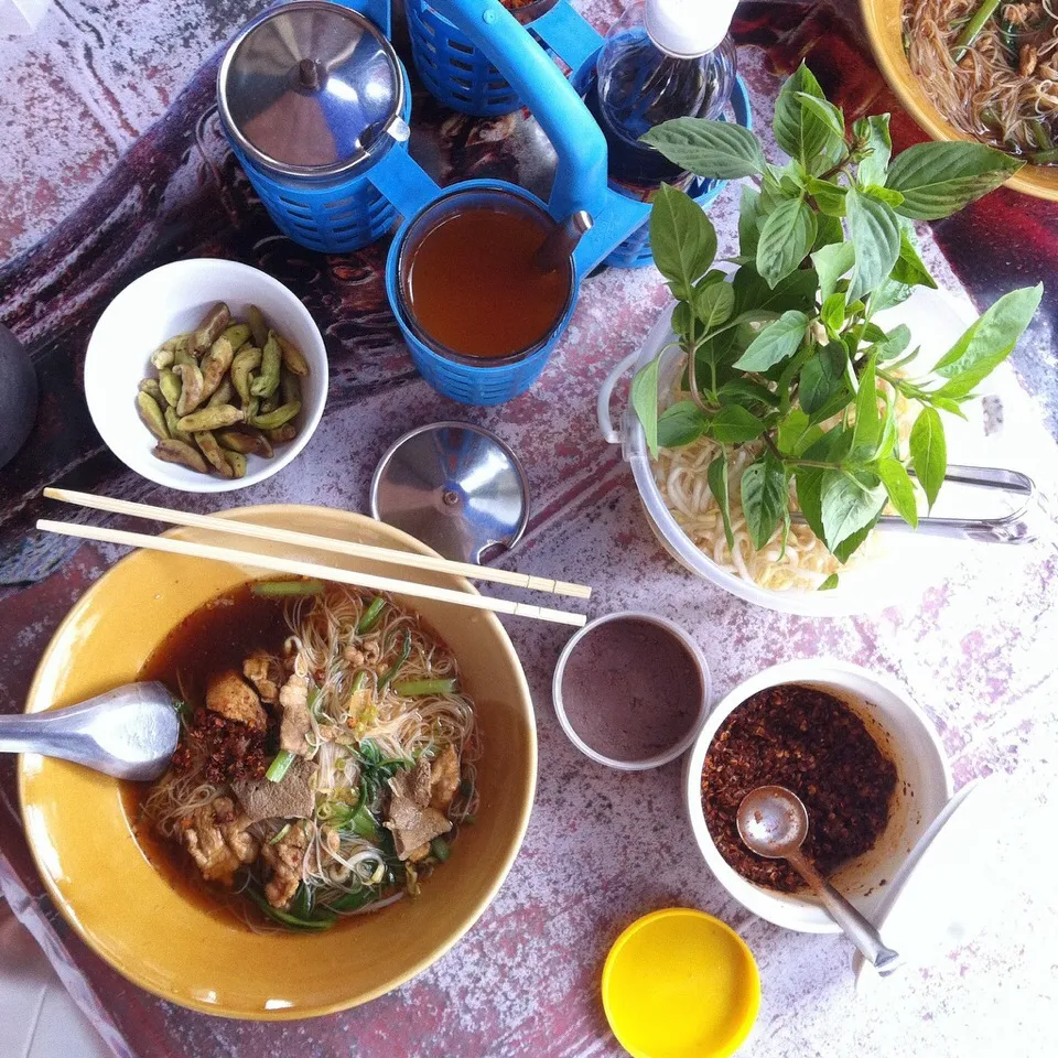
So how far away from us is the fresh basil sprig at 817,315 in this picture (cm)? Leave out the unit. 48.3
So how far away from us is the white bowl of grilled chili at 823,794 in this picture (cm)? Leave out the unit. 57.4
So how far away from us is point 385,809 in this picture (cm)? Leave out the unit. 56.4
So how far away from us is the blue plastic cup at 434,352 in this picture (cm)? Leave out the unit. 53.2
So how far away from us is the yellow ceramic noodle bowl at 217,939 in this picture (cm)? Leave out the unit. 53.4
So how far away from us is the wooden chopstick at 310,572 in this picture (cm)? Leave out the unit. 52.4
